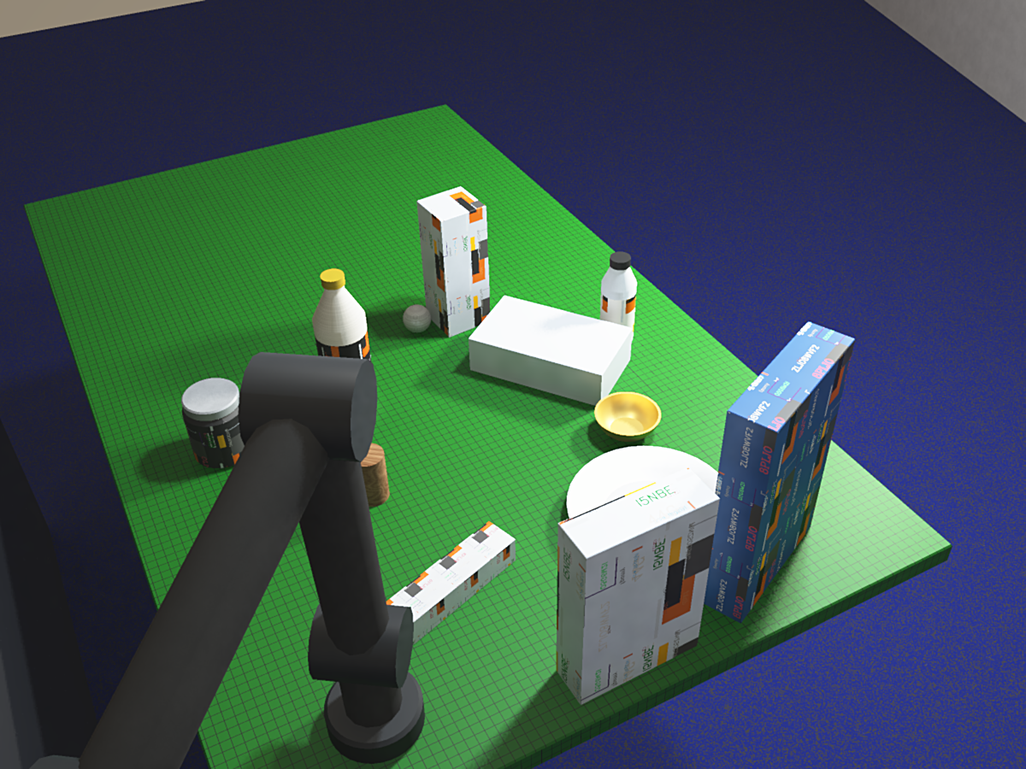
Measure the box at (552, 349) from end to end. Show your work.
Actual size ≈ 21.8 cm
Endpoints: (477, 328), (623, 369)
Size in the image = √((623 - 477)² + (369 - 328)²) = 152 px
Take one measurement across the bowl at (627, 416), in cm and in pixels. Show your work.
Actual size ≈ 8.6 cm
Endpoints: (596, 416), (660, 416)
Size in the image = 660 - 596 = 64 px
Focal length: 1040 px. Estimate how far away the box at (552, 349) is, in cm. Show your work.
Distance = focal length × actual size / size in the image = 1040 × 21.8 / 152 = 149.2 cm
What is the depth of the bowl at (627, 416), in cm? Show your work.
Distance = focal length × actual size / size in the image = 1040 × 8.6 / 64 = 139.8 cm
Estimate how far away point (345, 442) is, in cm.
74.4
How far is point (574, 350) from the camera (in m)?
1.457
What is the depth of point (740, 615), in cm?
115.4
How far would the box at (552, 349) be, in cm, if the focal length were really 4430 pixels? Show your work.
Distance = focal length × actual size / size in the image = 4430 × 21.8 / 152 = 635.4 cm
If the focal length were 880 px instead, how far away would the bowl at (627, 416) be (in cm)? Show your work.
Distance = focal length × actual size / size in the image = 880 × 8.6 / 64 = 118.2 cm
